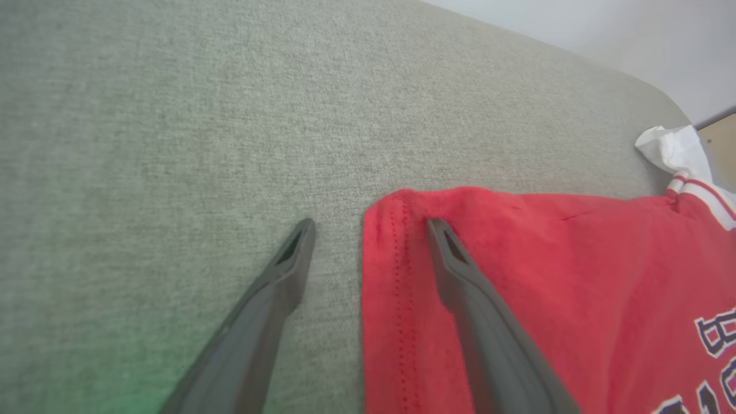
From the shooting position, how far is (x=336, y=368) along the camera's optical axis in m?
0.09

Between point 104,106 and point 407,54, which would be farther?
point 407,54

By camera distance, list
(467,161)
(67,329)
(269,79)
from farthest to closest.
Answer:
(467,161)
(269,79)
(67,329)

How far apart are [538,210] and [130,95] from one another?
18.1 cm

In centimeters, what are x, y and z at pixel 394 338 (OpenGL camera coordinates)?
(0.9, -4.0, -9.4)

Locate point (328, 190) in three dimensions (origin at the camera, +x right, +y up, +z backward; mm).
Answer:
(-15, 11, -105)

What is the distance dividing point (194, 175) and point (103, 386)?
61mm

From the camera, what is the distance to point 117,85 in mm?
88

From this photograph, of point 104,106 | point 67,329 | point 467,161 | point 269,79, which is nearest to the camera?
point 67,329

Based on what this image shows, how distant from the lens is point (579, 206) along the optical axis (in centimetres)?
15.5

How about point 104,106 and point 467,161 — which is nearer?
point 104,106

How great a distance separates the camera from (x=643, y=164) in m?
0.24

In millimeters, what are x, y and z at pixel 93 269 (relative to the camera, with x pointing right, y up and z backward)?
(-72, -13, -69)

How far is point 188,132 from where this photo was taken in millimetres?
92

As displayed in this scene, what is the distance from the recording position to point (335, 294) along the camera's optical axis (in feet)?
0.30

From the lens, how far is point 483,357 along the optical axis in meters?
0.06

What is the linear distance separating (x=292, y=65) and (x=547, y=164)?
16.2 centimetres

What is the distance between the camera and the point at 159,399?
66mm

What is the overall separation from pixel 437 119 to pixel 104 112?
137 mm

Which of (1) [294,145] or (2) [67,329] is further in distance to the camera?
(1) [294,145]

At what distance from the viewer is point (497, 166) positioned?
0.15 metres

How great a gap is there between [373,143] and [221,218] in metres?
0.07

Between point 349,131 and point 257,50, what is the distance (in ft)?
0.17
